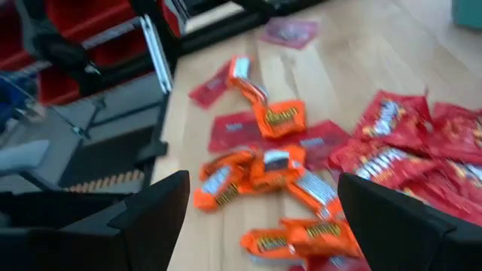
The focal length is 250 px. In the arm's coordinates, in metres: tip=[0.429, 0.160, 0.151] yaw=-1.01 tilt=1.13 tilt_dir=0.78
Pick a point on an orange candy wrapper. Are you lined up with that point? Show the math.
Orange candy wrapper: at (324, 237)
Spot straight below the gripper: (321, 258)
Offset right in the picture ≈ 0.007 m
Offset up in the picture ≈ 0.015 m
Picture right, in the arm's axes = (cos(yaw), sin(yaw)) = (cos(-1.01), sin(-1.01)) = (0.532, -0.847)
Picture up, in the arm's axes = (-sin(yaw), cos(yaw)) = (0.847, 0.532)
Move = offset right · picture right + offset up · picture up = 0.007 · (0.532, -0.847) + 0.015 · (0.847, 0.532) = (0.016, 0.002) m
Goal = tip + move = (0.429, 0.160) + (0.016, 0.002) = (0.445, 0.162) m
Length of the move = √(0.016² + 0.002²) = 0.016 m
Lined up (within 0.02 m)? 0.016 < 0.02, so yes
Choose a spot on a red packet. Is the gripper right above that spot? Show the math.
Red packet: at (290, 33)
Spot straight below the gripper: (321, 258)
Offset right in the picture ≈ 0.022 m, ignoring height (the point only appears left of the landing spot because of the viewpoint)
Offset up in the picture ≈ 0.390 m
Picture right, in the arm's axes = (cos(yaw), sin(yaw)) = (cos(-1.01), sin(-1.01)) = (0.532, -0.847)
Picture up, in the arm's axes = (-sin(yaw), cos(yaw)) = (0.847, 0.532)
Move = offset right · picture right + offset up · picture up = 0.022 · (0.532, -0.847) + 0.390 · (0.847, 0.532) = (0.342, 0.189) m
Goal = tip + move = (0.429, 0.160) + (0.342, 0.189) = (0.771, 0.349) m
Length of the move = √(0.342² + 0.189²) = 0.391 m
Lined up (within 0.02 m)? 0.391 ≥ 0.02, so no
